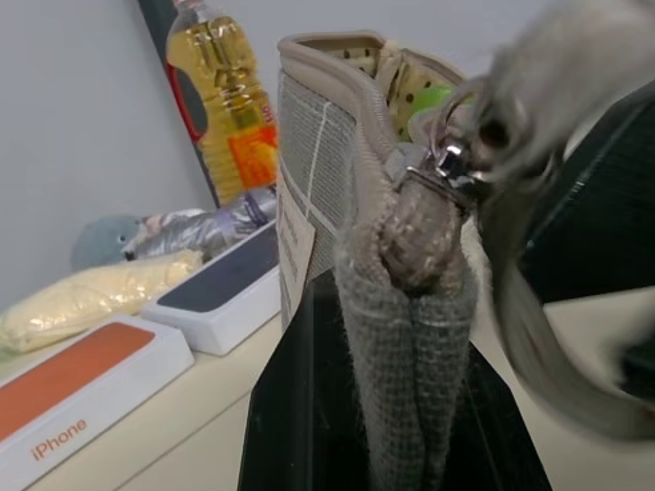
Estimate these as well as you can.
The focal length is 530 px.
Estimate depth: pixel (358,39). about 16.8 cm
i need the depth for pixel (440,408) about 5.9 cm
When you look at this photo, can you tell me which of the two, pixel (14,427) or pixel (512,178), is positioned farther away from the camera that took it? pixel (14,427)
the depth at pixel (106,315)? about 41.2 cm
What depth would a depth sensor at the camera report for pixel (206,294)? about 35.4 cm
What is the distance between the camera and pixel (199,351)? about 33.0 cm
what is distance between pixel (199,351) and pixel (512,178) about 29.3 cm
